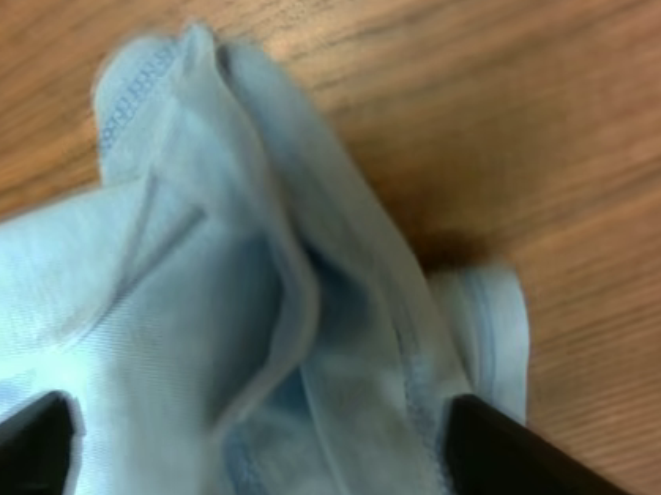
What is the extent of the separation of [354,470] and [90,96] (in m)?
0.14

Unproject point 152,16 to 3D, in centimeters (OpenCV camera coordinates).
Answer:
(-4.9, -6.4, 13.4)

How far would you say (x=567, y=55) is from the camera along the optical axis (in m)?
0.14

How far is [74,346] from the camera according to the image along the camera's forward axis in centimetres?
15.4

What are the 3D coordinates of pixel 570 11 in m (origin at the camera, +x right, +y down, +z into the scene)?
(0.060, -0.060, 0.136)

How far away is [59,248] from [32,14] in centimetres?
6.8

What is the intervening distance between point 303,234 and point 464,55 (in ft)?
0.21

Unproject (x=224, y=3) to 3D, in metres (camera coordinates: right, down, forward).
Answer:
(-0.029, -0.066, 0.134)

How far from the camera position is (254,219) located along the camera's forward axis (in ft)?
0.47

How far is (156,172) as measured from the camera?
0.458ft

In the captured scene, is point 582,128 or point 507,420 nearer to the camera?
point 507,420

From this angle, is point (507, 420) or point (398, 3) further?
point (398, 3)

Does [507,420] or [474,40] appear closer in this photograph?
[507,420]

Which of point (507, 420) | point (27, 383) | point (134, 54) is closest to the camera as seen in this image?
point (507, 420)

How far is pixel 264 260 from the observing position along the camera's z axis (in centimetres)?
14.7

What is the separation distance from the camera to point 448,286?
0.15 m

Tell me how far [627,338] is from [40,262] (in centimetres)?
17.2

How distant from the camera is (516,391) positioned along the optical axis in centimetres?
15.7

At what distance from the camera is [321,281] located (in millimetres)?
148

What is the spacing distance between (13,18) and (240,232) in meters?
0.09

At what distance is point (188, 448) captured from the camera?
16.4 centimetres

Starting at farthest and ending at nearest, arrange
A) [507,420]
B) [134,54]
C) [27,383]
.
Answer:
[27,383] → [134,54] → [507,420]

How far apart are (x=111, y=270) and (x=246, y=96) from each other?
6.5cm
